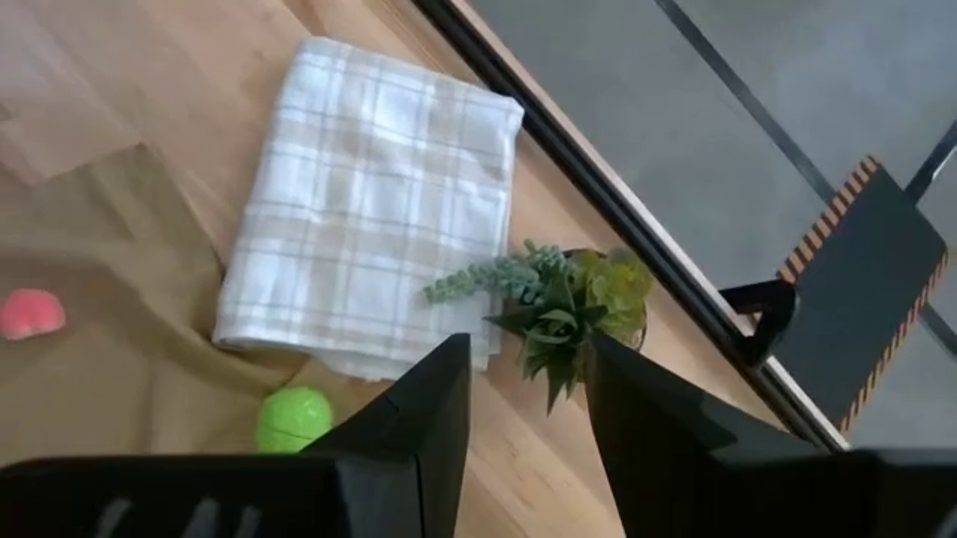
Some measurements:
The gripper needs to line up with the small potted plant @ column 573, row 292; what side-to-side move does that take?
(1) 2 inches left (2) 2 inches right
2
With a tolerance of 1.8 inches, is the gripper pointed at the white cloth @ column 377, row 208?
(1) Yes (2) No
2
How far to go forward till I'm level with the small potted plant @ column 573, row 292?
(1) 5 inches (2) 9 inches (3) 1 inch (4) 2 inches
2
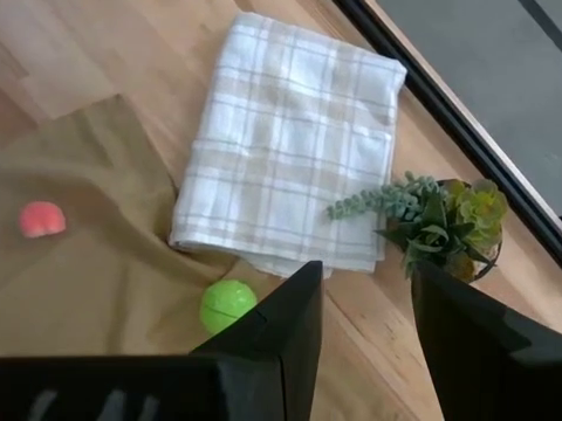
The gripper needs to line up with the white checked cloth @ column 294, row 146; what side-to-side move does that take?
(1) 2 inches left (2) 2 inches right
1
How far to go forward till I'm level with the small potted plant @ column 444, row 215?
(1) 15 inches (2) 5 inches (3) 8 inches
3
